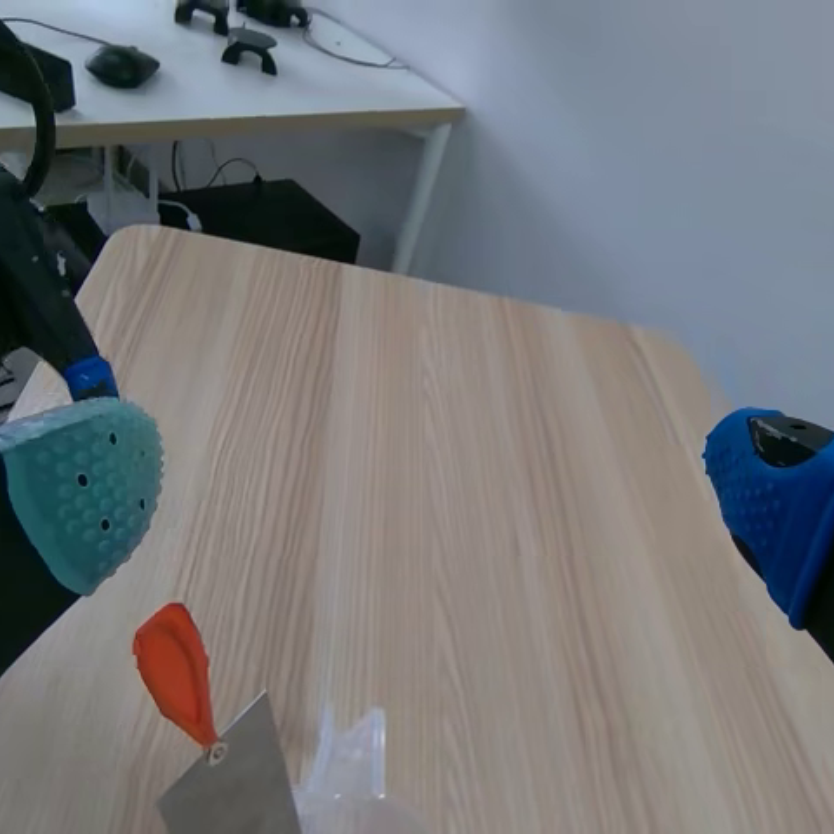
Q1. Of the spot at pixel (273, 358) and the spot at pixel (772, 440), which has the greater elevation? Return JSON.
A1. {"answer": "spot at pixel (772, 440)"}

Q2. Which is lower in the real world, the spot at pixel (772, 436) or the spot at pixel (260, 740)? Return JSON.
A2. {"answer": "spot at pixel (260, 740)"}

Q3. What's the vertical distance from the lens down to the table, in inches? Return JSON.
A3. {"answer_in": 14.7}

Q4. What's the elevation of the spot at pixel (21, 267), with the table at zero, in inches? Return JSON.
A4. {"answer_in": 9.7}

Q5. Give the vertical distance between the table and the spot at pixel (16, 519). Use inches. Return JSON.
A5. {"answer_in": 11.6}

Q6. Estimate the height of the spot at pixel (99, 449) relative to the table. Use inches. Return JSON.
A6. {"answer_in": 11.6}

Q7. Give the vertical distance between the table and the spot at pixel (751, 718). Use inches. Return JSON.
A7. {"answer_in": 0.0}

